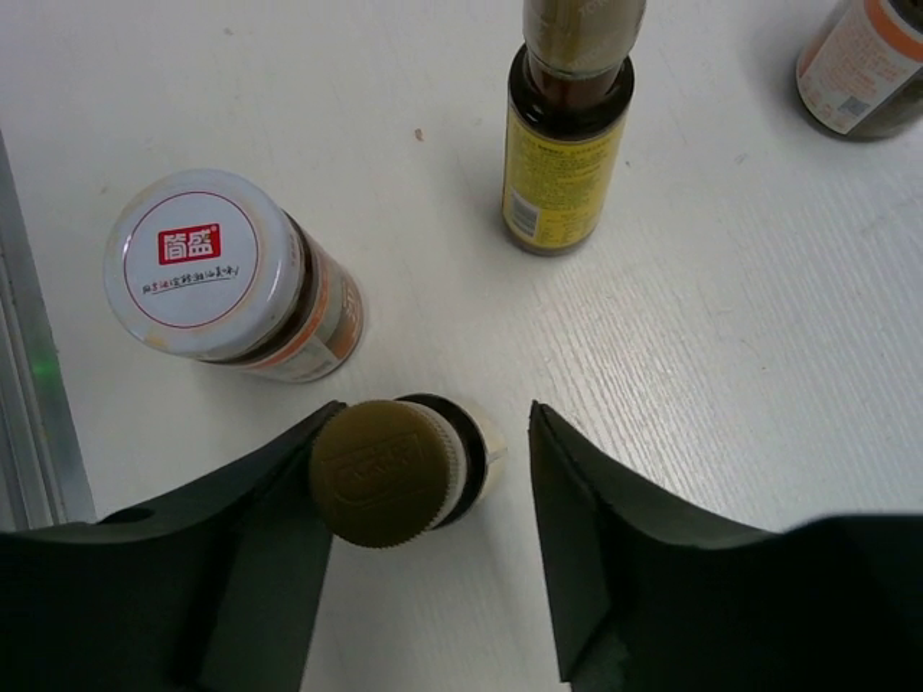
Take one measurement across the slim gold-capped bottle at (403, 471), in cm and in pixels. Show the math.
True size: about 2.6 cm
Opposite edges: (373, 401), (430, 531)
Size in pixels = sqrt((430 - 373)^2 + (531 - 401)^2) = 142 px
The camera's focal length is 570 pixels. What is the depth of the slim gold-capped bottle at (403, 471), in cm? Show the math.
Depth = focal length * true size / size in pixels = 570 * 2.6 / 142 = 10.4 cm
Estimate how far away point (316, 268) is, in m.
0.201
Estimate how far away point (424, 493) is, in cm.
10.5
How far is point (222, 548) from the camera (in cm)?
7.3
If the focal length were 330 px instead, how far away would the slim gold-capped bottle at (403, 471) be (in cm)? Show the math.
Depth = focal length * true size / size in pixels = 330 * 2.6 / 142 = 6.0 cm
